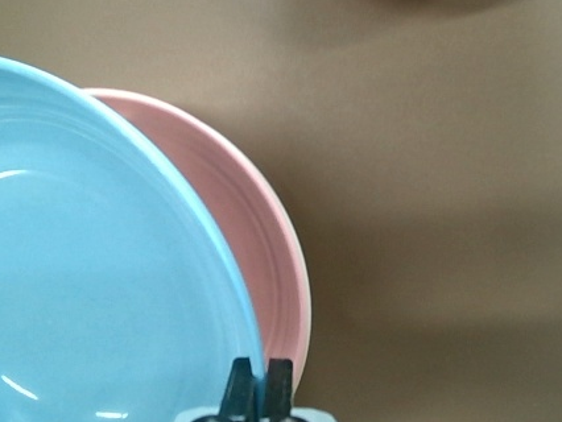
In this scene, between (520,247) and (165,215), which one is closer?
(165,215)

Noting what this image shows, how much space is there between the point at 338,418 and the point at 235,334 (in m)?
0.137

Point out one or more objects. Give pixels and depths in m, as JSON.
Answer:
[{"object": "blue plate", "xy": [45, 282], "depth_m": 0.161}, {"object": "pink plate", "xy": [276, 256], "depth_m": 0.243}]

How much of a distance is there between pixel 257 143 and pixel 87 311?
0.416ft

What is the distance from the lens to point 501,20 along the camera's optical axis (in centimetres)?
22.5

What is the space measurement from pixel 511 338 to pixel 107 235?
7.37 inches

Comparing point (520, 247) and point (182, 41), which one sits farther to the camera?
point (182, 41)

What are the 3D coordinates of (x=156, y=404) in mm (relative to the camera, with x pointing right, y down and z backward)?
(-40, 62, -165)

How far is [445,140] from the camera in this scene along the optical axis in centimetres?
23.6

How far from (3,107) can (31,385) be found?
3.60 inches

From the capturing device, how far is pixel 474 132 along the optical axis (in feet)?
0.762

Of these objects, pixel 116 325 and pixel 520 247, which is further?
pixel 520 247

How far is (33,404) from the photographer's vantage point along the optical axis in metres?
0.174

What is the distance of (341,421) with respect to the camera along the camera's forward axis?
260mm

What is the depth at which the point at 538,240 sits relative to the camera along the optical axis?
22.9 cm

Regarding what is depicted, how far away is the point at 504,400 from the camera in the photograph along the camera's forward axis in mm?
239

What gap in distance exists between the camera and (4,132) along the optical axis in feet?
0.487

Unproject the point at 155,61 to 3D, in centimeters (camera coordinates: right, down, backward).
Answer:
(-6.6, -7.8, -26.8)
